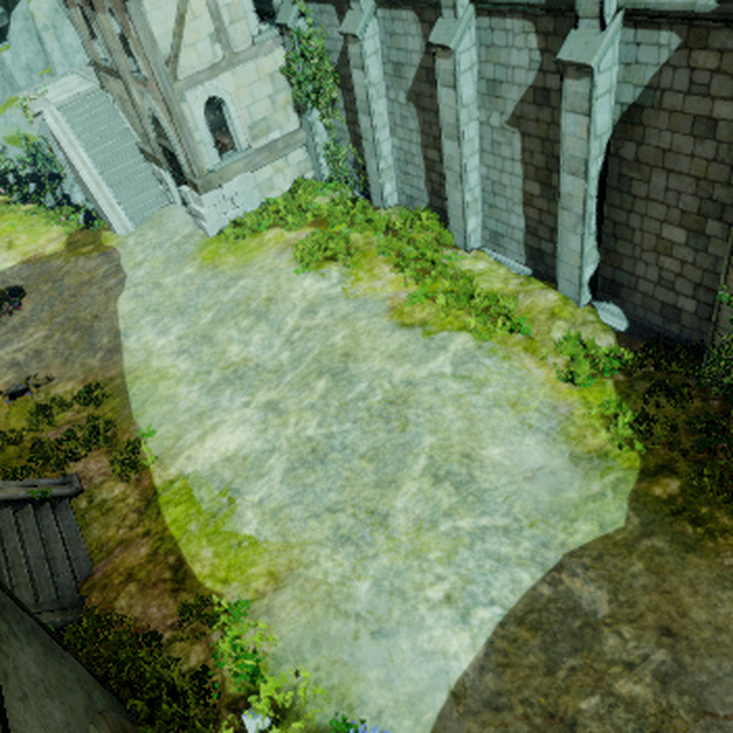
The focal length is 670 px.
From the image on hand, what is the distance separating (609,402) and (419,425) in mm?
3481

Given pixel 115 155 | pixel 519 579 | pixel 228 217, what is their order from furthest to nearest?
pixel 115 155 > pixel 228 217 > pixel 519 579

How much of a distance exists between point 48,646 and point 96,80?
82.5 ft

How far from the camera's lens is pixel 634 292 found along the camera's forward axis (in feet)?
46.7

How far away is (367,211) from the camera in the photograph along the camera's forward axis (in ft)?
65.3

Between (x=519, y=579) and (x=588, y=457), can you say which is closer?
(x=519, y=579)

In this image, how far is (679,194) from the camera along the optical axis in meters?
12.5

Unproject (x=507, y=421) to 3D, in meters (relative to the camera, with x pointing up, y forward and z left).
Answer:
(-1.12, 12.99, -2.62)

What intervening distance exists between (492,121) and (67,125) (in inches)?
690

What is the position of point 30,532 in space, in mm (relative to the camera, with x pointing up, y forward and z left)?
(-3390, 12705, 6859)

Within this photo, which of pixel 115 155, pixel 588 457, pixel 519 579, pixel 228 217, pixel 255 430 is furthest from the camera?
pixel 115 155

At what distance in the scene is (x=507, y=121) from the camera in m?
15.3

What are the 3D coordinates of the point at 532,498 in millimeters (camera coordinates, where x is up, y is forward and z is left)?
(-2311, 11525, -2767)

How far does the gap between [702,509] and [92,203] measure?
2391cm

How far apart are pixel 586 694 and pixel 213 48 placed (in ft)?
62.6

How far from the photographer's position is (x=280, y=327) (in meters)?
17.1

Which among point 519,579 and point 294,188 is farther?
point 294,188

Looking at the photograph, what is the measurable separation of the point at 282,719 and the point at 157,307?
13.5 metres

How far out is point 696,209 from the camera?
12327mm

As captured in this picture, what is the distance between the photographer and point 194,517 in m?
12.4

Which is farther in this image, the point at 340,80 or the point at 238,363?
the point at 340,80

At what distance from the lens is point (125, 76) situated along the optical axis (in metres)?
22.5

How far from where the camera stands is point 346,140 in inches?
814
